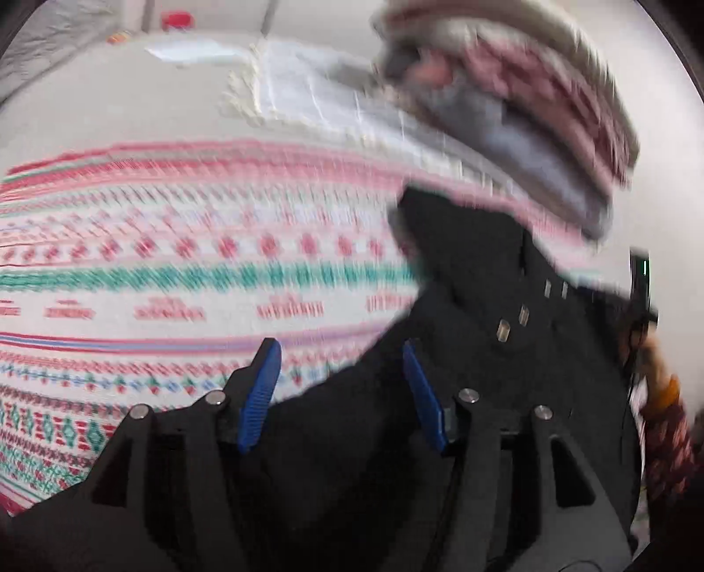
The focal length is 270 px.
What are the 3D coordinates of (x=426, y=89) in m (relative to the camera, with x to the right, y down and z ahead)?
(0.136, -0.337, 0.348)

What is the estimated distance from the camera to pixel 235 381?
3.47 inches

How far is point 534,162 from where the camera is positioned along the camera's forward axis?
43.7cm

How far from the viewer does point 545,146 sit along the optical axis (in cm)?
40.5

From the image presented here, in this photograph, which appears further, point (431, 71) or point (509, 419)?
point (431, 71)

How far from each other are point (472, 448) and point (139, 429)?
9.3 centimetres

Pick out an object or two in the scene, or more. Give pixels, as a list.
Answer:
- black garment (505, 352)
- blanket (176, 264)

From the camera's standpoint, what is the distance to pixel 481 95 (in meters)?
0.33

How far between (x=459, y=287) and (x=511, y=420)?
0.16m

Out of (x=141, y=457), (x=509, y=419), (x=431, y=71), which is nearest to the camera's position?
(x=141, y=457)

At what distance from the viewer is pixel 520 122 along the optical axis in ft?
1.21

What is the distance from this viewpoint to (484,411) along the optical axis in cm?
7.1

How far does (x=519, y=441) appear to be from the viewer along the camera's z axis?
0.206 ft

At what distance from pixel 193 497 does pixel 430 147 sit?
487 millimetres

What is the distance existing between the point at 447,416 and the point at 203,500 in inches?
2.79

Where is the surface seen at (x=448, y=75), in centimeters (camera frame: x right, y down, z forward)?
(16.6, -34.5, 31.1)

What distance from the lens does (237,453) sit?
2.50 inches

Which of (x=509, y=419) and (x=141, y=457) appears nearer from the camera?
(x=141, y=457)
